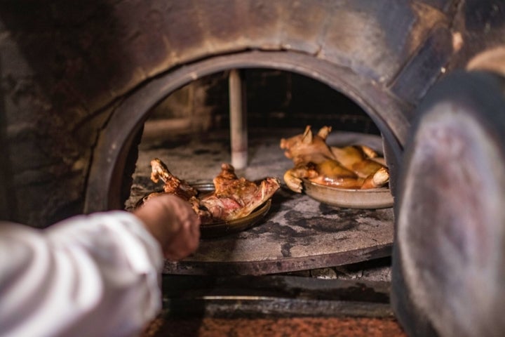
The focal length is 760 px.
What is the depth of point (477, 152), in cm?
151.9
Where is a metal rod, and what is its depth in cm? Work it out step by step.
Position in the image: (238, 120)
Edges: (236, 69), (240, 168)
Size in the image = sqrt((240 - 236)**2 + (168 - 69)**2) = 99 px
Physical size ~ 38.1 cm
Depth = focal length * physical size / size in the image = 760 * 38.1 / 99 = 292.5 cm
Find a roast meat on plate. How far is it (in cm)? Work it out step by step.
Position in the image: (223, 194)
Edges: (151, 179), (268, 199)
Size in the image = sqrt((268 - 151)**2 + (199 - 179)**2) = 119 px
Physical size ~ 36.1 cm
Depth = focal length * physical size / size in the image = 760 * 36.1 / 119 = 230.6 cm
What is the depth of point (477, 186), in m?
1.513
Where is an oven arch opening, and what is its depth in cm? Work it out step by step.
Position in the image: (252, 59)
Edges: (98, 140), (381, 87)
Size in the image = sqrt((381 - 98)**2 + (140 - 87)**2) = 288 px
Physical size ~ 73.2 cm
Depth = focal length * physical size / size in the image = 760 * 73.2 / 288 = 193.2 cm
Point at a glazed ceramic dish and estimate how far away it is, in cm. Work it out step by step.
Position in the image: (349, 196)
Edges: (303, 190), (392, 201)
Size in the image = sqrt((392 - 303)**2 + (201 - 190)**2) = 90 px
Physical size ~ 28.9 cm
Depth = focal length * physical size / size in the image = 760 * 28.9 / 90 = 244.0 cm
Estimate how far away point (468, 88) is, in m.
1.557
